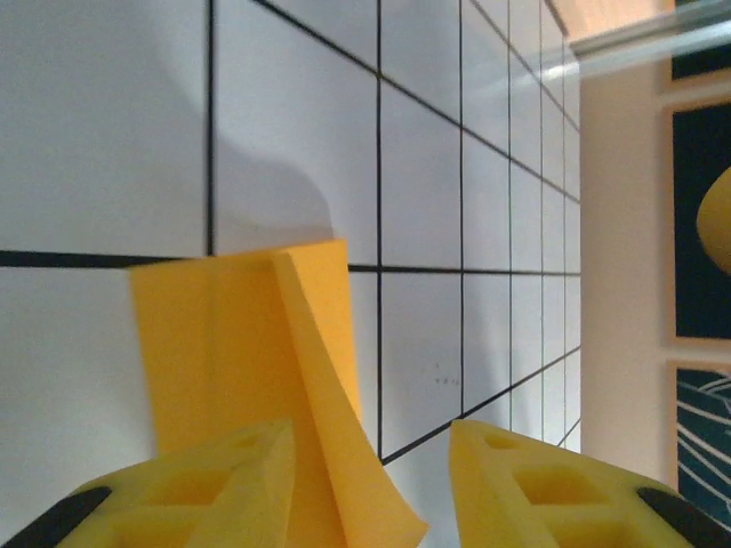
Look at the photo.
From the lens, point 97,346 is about 123 millimeters away.
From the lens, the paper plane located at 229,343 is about 156 millimeters away.
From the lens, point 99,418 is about 123 millimeters away.
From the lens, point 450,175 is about 297 millimeters away.
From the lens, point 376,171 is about 229 millimeters away.
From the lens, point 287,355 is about 174 millimeters away.
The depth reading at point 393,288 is 242 millimeters.
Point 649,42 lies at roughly 607 millimeters from the camera.
